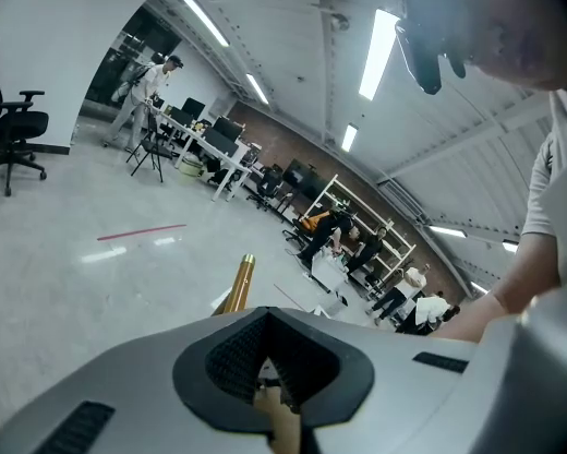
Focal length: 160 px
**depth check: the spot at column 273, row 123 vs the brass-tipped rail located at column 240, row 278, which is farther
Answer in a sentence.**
The spot at column 273, row 123 is more distant.

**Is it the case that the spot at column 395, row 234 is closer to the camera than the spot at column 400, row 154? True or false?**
False

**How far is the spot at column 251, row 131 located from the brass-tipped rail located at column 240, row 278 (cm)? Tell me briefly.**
Around 554 cm, point to point.

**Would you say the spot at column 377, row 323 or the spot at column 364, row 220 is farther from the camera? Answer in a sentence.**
The spot at column 364, row 220 is further.

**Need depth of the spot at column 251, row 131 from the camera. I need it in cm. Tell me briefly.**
Looks like 476 cm.

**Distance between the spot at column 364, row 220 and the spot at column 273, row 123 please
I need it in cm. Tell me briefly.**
About 394 cm, straight-line.

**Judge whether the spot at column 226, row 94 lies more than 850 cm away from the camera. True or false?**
False

